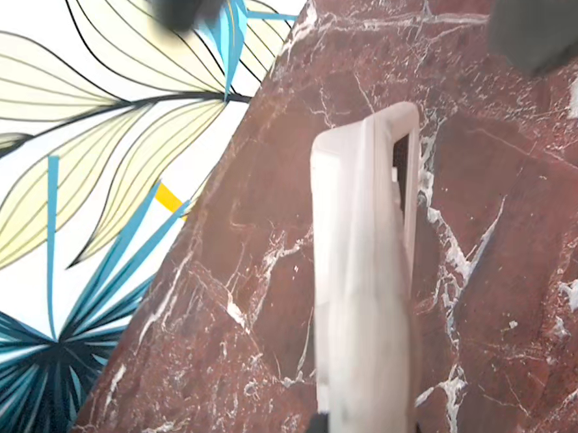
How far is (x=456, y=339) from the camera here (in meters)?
0.267

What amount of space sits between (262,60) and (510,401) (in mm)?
448

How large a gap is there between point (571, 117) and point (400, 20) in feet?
0.614

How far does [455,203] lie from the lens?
0.953 feet

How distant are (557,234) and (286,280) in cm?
22.8

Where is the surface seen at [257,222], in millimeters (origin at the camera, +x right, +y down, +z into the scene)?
(-28, 5, 450)

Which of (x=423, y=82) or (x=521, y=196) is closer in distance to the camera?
(x=521, y=196)

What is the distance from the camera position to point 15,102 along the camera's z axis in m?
0.463

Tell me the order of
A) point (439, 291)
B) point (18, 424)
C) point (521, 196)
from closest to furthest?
point (521, 196) < point (439, 291) < point (18, 424)

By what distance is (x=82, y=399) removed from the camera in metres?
0.651

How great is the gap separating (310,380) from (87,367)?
0.394m

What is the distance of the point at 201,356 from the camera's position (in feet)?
1.502

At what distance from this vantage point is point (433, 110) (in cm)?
32.5

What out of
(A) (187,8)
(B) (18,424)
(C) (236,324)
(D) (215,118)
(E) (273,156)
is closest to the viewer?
(A) (187,8)

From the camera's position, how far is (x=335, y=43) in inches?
17.18

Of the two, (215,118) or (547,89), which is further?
(215,118)

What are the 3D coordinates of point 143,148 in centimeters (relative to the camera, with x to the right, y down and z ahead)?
(-16.2, -7.5, 53.4)

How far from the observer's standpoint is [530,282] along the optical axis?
242mm

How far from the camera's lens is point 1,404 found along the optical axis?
0.596 meters

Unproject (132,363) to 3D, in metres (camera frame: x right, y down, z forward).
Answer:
(-0.172, 0.156, 0.549)

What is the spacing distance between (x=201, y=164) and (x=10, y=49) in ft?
0.702

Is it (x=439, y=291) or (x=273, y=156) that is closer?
(x=439, y=291)

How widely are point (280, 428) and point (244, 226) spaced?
0.604 feet
